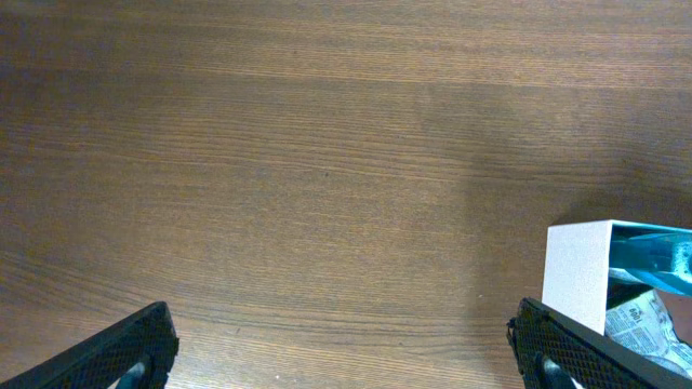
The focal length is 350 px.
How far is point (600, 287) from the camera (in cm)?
24.3
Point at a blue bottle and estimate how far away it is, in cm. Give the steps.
Pixel: (652, 255)
Endpoints: (650, 233), (650, 285)
Size in the image = 285 - 233 = 52 px
Actual size ≈ 3.4 cm
Distance = focal length * actual size / size in the image = 350 * 3.4 / 52 = 22.9 cm
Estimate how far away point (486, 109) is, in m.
0.360
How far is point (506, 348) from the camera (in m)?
0.325
